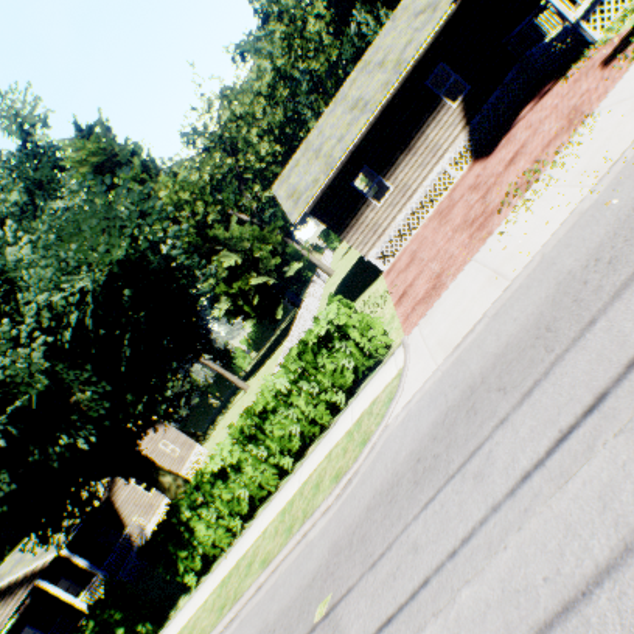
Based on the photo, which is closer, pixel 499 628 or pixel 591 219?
pixel 499 628

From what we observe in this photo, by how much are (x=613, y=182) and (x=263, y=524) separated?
36.5 ft

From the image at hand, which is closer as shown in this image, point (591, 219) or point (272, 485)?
point (591, 219)

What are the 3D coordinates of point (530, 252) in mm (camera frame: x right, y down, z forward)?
(4020, -1202, 9040)

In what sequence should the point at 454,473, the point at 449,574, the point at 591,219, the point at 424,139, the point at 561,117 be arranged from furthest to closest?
the point at 424,139 > the point at 561,117 > the point at 591,219 > the point at 454,473 > the point at 449,574

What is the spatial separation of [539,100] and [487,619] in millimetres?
17237

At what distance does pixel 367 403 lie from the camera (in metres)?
11.8

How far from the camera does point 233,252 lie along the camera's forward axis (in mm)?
44948

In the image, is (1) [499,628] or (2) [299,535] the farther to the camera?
(2) [299,535]

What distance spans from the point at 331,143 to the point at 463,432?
57.0 feet

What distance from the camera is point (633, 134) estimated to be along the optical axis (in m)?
8.34

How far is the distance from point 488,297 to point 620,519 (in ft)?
19.5

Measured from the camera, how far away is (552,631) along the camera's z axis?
152 inches

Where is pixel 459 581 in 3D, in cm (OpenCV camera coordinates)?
(154, 284, 520)

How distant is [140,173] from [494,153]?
34782 mm

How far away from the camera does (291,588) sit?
9095 millimetres

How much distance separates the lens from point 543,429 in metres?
5.54

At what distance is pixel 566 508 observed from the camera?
452 centimetres

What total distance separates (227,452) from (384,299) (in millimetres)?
7985

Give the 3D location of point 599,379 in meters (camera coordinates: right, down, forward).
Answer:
(3.10, 0.69, 5.23)

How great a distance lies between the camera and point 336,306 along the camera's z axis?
13.0 metres

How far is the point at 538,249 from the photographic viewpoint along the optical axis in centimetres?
883

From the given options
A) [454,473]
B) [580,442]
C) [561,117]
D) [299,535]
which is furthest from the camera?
[561,117]
